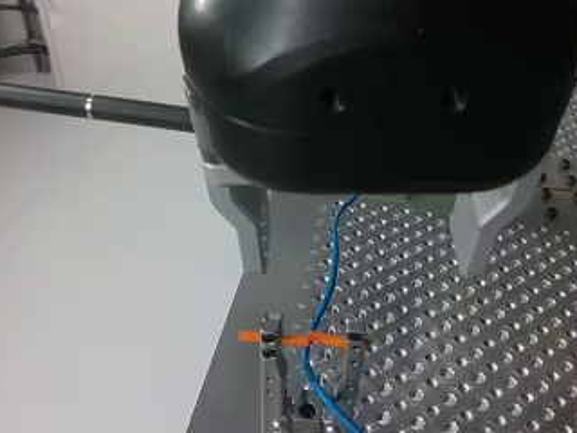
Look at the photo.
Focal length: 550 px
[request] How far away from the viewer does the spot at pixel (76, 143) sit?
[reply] around 1.85 meters
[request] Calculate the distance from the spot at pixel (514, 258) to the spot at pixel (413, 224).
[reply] around 0.09 meters
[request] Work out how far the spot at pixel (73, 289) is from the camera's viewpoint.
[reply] around 1.35 meters
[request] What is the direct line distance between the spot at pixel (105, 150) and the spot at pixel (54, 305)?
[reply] around 0.67 meters
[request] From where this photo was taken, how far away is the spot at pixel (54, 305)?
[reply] around 1.31 meters
